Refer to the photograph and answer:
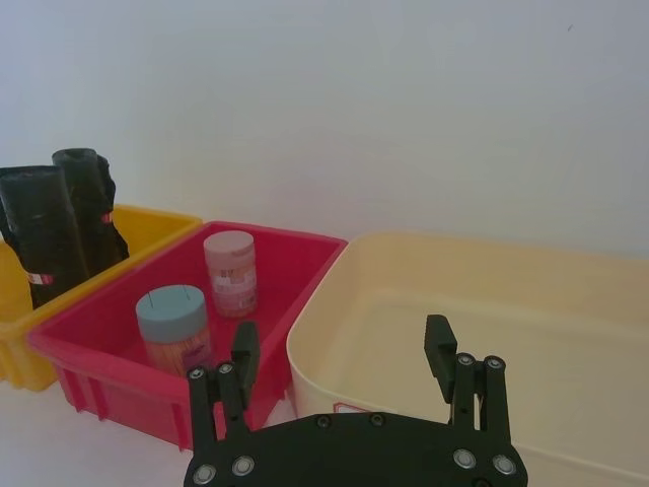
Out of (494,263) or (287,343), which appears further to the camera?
(494,263)

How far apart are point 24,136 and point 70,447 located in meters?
0.60

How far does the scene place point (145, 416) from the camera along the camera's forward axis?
28.1 cm

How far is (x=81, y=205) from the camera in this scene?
0.41 meters

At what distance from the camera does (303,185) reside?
52.3 centimetres

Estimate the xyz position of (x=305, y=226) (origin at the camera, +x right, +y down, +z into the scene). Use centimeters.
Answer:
(-2.8, -2.3, 54.8)

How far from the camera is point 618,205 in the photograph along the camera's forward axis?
0.40m

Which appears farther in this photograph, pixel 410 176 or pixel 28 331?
pixel 410 176

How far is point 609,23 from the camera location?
33.6 cm

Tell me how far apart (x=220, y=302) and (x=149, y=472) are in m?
0.17

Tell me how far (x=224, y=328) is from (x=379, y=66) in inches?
12.53

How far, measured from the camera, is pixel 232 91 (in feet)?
1.64

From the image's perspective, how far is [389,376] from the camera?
1.143ft

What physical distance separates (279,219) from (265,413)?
1.025 ft

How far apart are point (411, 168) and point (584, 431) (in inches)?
11.77

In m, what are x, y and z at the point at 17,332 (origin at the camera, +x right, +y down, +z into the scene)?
(-0.231, 0.066, 0.295)

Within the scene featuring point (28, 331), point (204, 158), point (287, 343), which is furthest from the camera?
point (204, 158)

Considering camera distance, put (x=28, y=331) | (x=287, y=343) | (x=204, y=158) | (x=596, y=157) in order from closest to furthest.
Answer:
(x=287, y=343)
(x=28, y=331)
(x=596, y=157)
(x=204, y=158)

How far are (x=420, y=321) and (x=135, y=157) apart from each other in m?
0.48

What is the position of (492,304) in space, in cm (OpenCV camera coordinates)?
(17.9, 6.6, 42.8)

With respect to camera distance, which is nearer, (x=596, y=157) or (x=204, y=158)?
(x=596, y=157)

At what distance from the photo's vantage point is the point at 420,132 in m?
0.44

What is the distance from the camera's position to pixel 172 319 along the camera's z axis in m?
0.28
